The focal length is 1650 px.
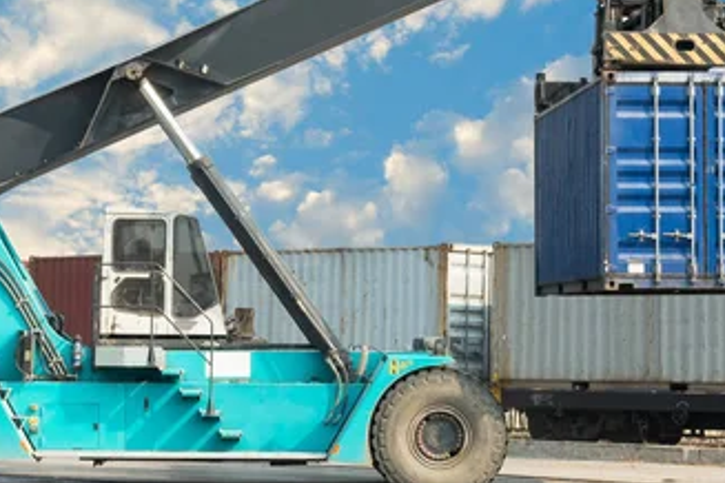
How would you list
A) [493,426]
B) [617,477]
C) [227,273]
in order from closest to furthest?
[493,426]
[617,477]
[227,273]

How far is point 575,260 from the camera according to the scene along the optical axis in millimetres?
16485

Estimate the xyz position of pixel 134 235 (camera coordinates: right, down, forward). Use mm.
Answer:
(-2203, -54, 15937)

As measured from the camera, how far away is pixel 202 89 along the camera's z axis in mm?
16331

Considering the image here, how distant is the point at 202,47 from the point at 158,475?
541 centimetres

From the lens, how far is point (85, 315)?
30.5m

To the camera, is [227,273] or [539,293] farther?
[227,273]

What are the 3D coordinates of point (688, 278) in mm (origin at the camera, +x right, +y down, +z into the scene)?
(3071, 344, 15575)

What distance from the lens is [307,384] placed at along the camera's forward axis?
1578 cm

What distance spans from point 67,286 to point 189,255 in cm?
1582

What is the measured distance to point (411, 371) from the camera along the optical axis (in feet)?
51.1

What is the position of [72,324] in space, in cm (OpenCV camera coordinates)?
(-517, 148, 2950)

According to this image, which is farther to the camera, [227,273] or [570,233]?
[227,273]

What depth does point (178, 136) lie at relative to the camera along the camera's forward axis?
52.8 feet

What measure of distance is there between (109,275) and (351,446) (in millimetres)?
2842

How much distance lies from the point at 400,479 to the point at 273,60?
4263mm

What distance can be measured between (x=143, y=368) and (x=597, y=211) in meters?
4.56

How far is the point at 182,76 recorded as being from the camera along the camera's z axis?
16310 millimetres

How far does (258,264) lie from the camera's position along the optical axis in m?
15.8

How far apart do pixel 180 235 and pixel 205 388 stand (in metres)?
1.51

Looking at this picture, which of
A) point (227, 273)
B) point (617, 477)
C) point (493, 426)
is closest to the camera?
point (493, 426)

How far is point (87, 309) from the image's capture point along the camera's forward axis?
3076 centimetres

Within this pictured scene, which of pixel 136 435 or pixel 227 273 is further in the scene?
pixel 227 273
